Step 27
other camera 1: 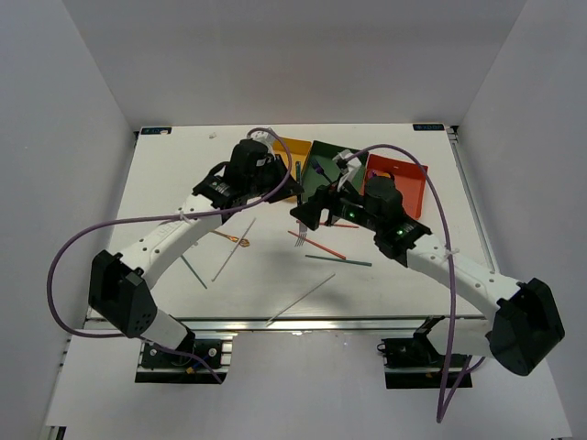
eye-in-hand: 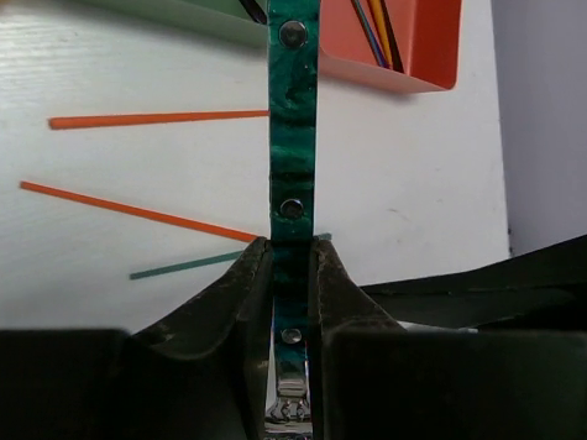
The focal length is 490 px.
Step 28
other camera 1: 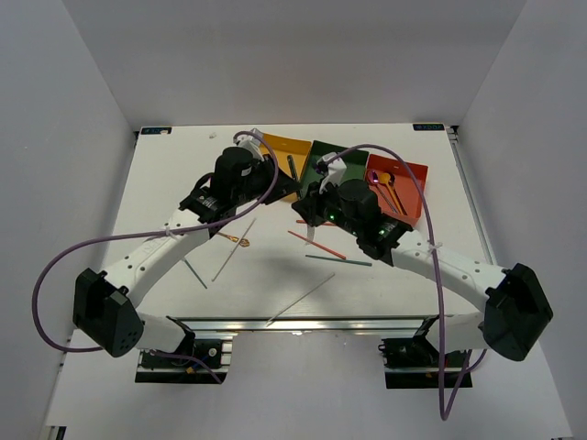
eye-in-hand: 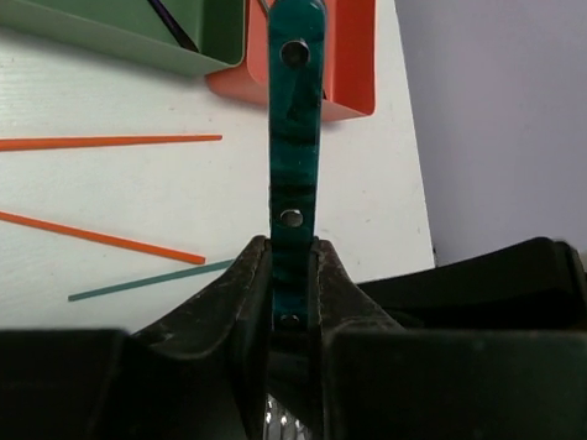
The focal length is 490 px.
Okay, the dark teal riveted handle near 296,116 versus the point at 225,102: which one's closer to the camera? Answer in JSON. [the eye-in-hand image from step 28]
{"value": "dark teal riveted handle near 296,116"}
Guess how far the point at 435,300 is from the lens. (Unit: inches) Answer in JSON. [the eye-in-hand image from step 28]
{"value_in": 6.4}
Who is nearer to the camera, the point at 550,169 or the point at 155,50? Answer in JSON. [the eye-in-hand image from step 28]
{"value": "point at 155,50"}
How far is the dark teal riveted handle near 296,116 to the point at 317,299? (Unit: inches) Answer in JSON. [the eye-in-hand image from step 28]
{"value_in": 1.8}
